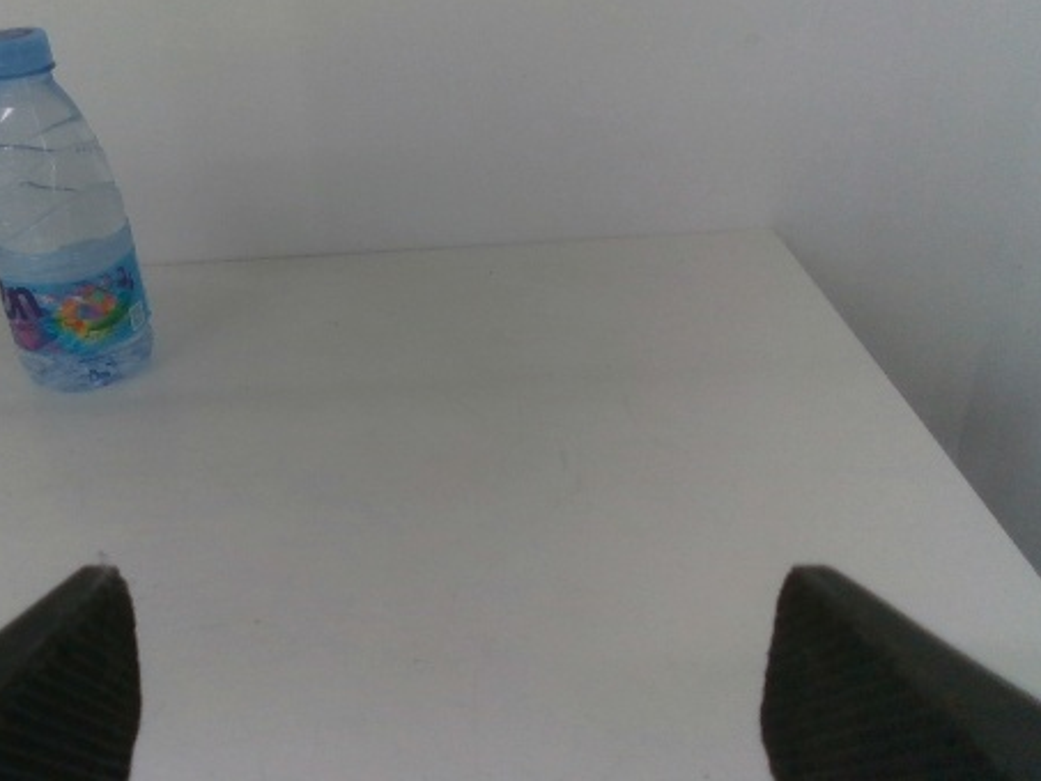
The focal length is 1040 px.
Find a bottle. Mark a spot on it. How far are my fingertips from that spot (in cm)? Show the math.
Where the fingertips would meet: pixel (446, 652), depth ≈ 11.9 cm
Bottle: pixel (54, 217), depth ≈ 47.6 cm
Forward = object depth − fingertip depth = 47.6 − 11.9 = 35.7 cm
Right of the fingertips ≈ -15.8 cm
Down from the fingertips ≈ -10.3 cm
Total distance = √(forward² + right² + down²) = √(35.7² + (-15.8)² + (-10.3)²) = 40.4 cm
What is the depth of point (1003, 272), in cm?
65.3
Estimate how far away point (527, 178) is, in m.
0.628
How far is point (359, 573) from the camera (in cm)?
38.6
